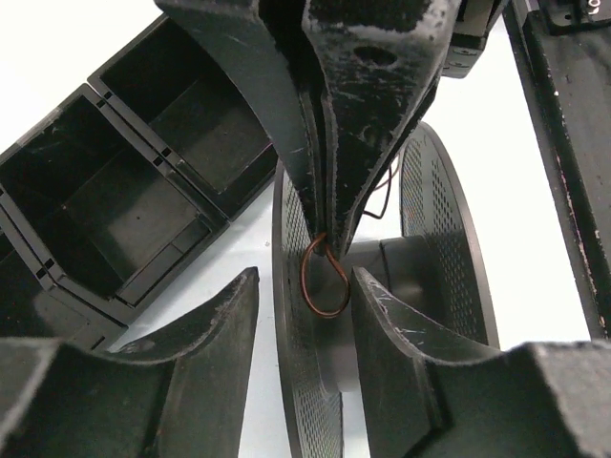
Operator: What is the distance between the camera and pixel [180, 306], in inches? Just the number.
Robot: 13.2
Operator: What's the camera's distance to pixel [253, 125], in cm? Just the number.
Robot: 38.4
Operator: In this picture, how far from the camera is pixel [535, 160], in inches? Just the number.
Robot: 12.8
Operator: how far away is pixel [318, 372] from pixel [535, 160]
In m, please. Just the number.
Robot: 0.277
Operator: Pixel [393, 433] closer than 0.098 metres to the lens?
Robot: Yep.
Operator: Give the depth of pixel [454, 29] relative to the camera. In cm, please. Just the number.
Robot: 9.6
